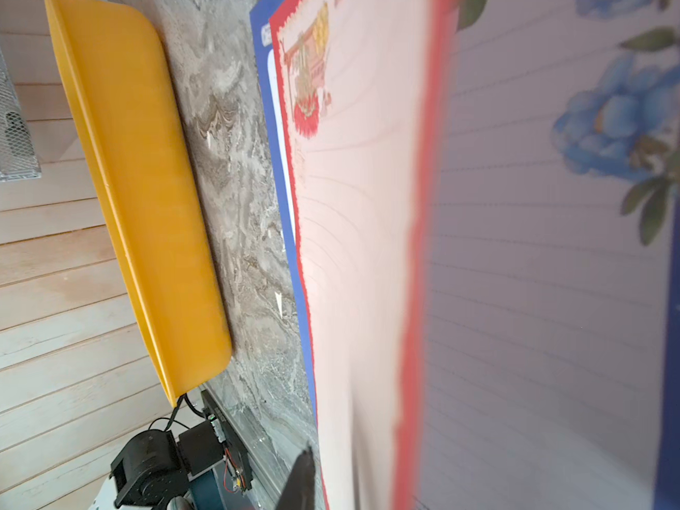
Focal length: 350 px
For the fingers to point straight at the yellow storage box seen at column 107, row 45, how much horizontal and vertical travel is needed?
6.9 inches left; 4.5 inches up.

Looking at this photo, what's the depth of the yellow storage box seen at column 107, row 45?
10.2 inches.

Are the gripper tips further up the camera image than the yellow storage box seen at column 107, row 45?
No.

